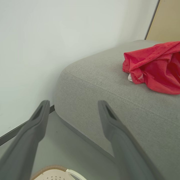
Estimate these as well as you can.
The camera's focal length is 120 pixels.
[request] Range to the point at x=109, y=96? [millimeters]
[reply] approx. 374mm
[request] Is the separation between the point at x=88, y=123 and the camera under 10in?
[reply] no
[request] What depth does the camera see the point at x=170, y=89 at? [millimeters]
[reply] approx. 351mm
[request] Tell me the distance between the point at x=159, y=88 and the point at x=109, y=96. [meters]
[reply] approx. 0.136m
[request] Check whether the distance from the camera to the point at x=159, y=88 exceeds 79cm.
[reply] no
